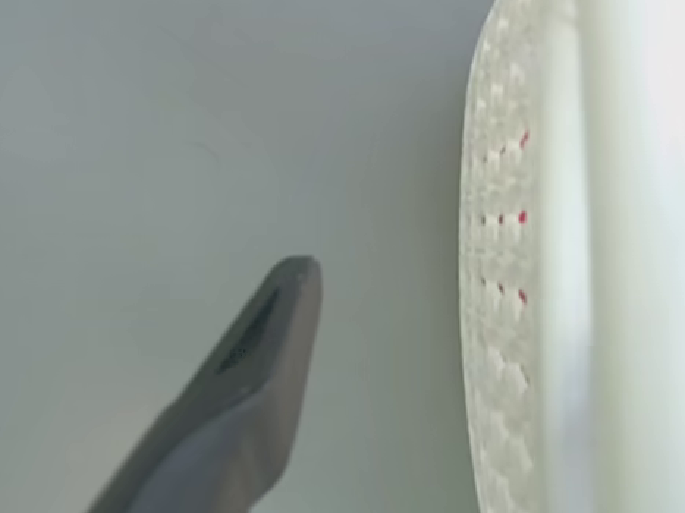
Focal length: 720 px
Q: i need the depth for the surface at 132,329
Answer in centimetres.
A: Depth: 20.5 centimetres.
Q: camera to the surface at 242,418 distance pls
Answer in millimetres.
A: 79 millimetres from the camera.
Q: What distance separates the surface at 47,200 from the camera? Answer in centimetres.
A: That's 20.3 centimetres.
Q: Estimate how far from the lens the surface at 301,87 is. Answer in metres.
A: Maybe 0.205 metres.
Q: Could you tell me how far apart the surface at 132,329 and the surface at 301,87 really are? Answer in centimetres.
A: Looks like 8.1 centimetres.
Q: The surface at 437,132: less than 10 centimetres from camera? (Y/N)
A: N
